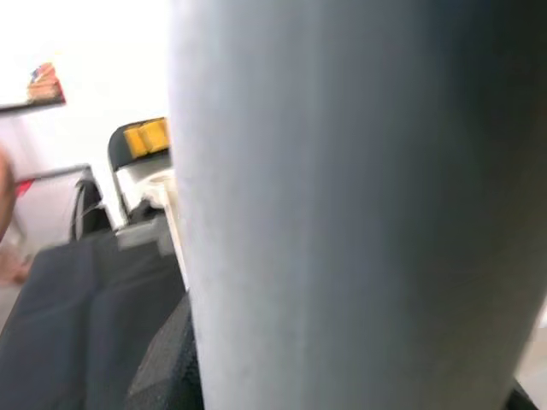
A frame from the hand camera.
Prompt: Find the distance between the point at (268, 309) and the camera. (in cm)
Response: 6.7 cm

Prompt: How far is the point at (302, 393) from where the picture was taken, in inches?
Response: 2.9 in

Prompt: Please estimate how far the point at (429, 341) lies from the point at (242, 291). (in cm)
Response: 3.8 cm

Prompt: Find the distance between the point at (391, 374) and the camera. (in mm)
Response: 71 mm

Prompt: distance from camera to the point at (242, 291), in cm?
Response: 6.8 cm

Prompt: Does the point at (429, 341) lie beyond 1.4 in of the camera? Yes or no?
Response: yes

